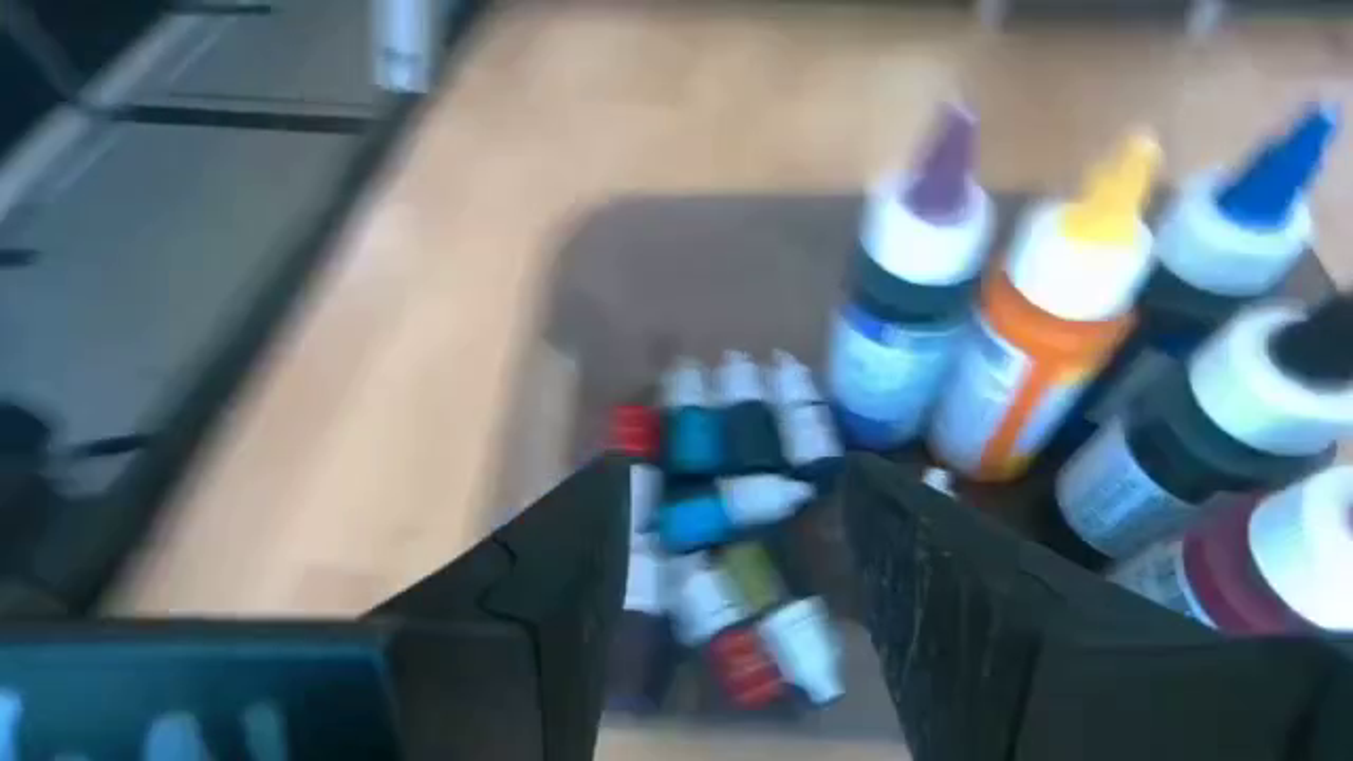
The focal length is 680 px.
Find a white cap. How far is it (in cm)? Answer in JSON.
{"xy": [1303, 516], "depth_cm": 10.9}
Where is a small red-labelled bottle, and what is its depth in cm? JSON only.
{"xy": [1252, 573], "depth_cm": 11.6}
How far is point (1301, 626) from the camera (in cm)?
11.0
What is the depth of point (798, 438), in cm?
20.0
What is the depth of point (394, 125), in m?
0.341
